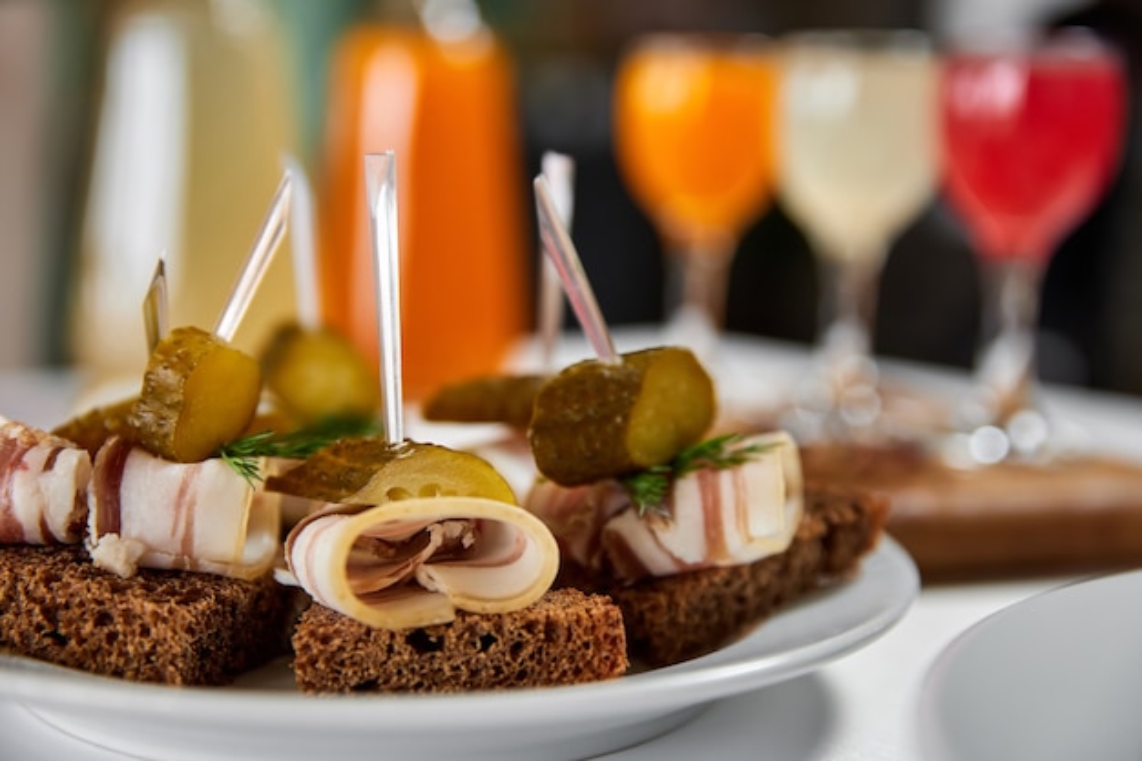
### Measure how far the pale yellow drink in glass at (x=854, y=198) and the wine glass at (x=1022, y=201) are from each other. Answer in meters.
Approx. 0.085 m.

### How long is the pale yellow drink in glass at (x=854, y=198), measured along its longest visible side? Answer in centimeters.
Approx. 14.5 cm.

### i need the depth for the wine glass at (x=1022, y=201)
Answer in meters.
Approx. 0.781 m.

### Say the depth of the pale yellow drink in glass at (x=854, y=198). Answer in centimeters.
Approx. 85.2 cm.

